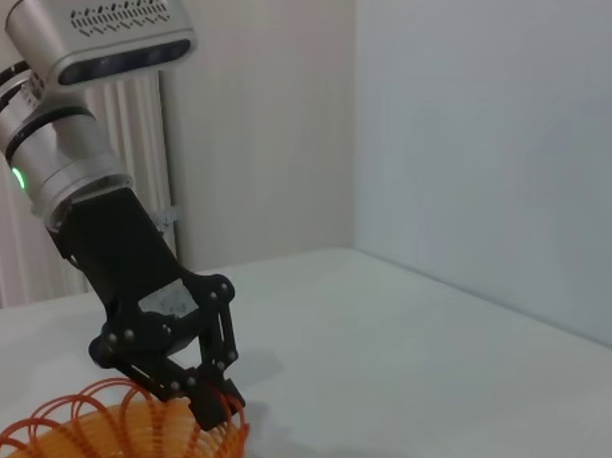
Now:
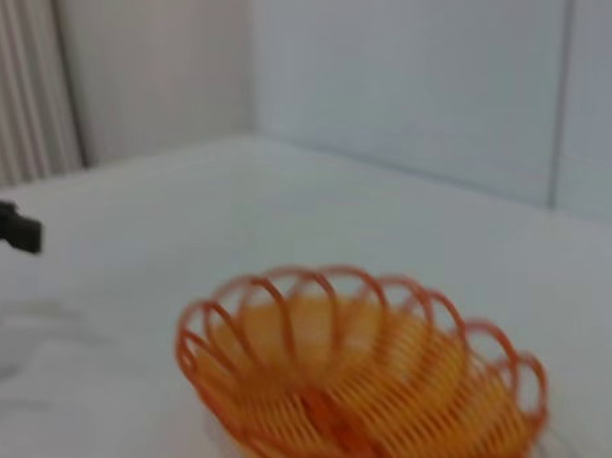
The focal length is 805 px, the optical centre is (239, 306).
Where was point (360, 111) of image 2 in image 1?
[464, 236]
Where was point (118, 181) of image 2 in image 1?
hidden
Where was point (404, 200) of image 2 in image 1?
[508, 334]
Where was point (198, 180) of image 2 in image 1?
[291, 292]
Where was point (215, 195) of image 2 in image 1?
[308, 310]
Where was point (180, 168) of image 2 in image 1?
[275, 277]
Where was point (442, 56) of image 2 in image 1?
[556, 192]
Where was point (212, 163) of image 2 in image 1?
[307, 273]
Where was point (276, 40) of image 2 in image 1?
[381, 158]
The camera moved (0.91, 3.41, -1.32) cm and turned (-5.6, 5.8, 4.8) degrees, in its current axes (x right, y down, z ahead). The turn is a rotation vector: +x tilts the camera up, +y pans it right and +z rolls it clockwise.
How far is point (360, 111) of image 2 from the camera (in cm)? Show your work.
Same point in image 1: (464, 236)
Lens distortion: small
Without the rotation = (464, 236) rotated by (5.6, -5.8, -4.8) degrees = (371, 143)
Parallax in y = 143 − 111 = 32 px
Pixels from centre = 143 − 306 = -163 px
Depth = (focal length × move down − pixels from centre × move ahead) / parallax = (805 × 3.41 − (-163) × (-1.32)) / 32 = (2745.05 − 215.16) / 32 = 2529.89 / 32 = 79.1 cm
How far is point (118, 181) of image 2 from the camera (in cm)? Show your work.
Same point in image 1: hidden, so can't triangulate
Depth by eye ≈ 85.8 cm
